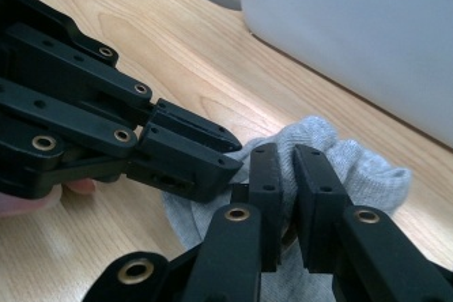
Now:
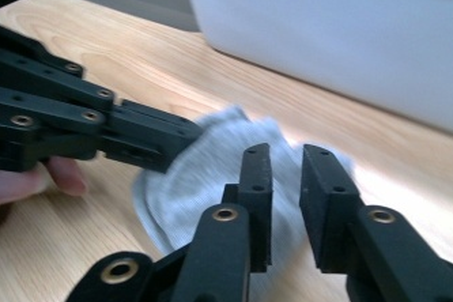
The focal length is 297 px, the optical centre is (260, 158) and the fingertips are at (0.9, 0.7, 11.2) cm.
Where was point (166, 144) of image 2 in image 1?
[203, 174]
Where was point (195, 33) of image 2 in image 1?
[233, 11]
